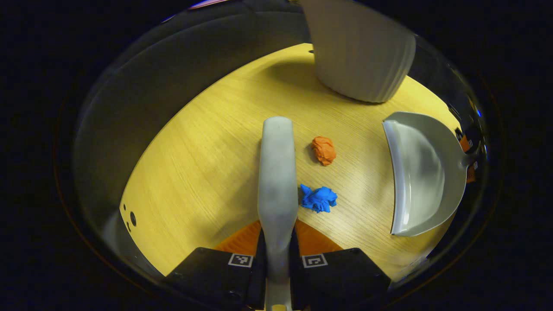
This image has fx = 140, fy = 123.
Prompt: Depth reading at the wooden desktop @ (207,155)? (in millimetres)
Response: 216 millimeters

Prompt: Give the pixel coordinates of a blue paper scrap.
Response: (319,199)

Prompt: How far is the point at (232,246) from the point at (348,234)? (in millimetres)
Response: 137 millimeters

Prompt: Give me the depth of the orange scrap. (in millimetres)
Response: 162 millimeters

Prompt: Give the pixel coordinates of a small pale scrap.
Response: no small pale scrap visible

